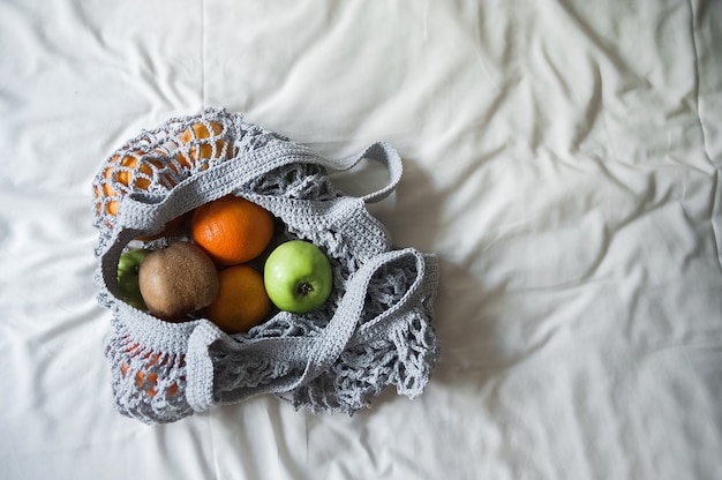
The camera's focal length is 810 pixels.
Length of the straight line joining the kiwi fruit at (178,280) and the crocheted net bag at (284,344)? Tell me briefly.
About 0.109 meters.
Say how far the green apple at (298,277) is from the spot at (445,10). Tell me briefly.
approx 0.316 meters
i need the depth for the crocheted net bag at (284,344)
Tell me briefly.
0.715 meters.
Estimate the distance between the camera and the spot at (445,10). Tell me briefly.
Somewhere near 0.812 meters.
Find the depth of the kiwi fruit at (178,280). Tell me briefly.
Looks like 0.678 meters.
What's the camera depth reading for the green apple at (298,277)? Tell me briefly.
0.702 meters, roughly.
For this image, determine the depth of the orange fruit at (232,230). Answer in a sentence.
It's about 0.706 meters away.
